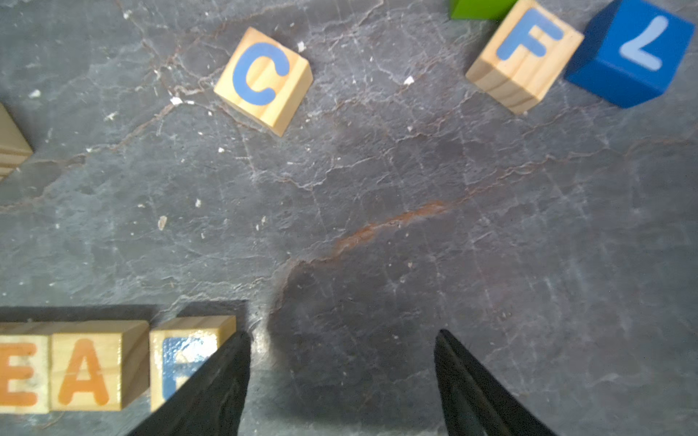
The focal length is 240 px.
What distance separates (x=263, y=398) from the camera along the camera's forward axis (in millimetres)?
111

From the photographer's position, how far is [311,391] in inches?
4.36

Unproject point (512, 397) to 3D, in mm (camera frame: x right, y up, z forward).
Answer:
(42, -43, 60)

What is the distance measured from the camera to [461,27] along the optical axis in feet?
0.376

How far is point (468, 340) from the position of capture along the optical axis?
0.109 metres

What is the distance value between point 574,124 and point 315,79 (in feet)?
0.399

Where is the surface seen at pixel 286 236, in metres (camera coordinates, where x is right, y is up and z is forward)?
(-0.026, -0.011, 0.114)

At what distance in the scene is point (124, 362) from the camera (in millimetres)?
103

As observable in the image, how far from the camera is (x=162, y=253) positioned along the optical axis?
0.381 ft

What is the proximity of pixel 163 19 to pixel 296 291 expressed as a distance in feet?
0.461

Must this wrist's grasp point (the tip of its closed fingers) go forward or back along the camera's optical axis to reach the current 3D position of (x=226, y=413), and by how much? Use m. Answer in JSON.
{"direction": "back", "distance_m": 0.020}

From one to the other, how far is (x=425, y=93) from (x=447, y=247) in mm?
67

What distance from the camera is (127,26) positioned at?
12.1 centimetres

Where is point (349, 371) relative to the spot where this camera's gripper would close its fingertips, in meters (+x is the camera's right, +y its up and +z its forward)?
(0.002, -0.017, 0.015)

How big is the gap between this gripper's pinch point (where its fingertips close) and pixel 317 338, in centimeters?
2.1

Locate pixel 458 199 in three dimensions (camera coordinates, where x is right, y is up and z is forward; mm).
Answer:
(53, 5, 112)

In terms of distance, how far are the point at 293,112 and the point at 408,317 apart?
0.336 ft

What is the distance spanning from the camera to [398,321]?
0.111 meters

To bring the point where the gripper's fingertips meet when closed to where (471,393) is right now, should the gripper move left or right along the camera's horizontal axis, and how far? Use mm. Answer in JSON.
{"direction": "right", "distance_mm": 36}

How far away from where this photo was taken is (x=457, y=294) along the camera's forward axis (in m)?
0.110

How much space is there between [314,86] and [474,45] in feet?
0.253

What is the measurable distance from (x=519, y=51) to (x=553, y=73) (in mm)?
16
